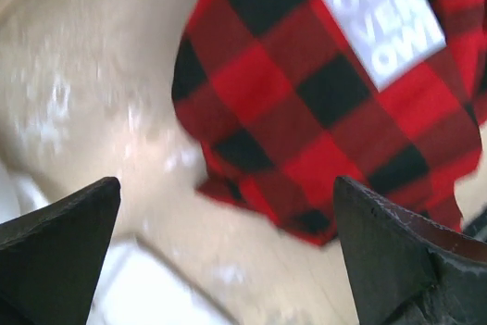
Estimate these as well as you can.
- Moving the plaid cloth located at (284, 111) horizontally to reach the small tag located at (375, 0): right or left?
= right
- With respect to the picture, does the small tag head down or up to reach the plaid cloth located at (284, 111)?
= down
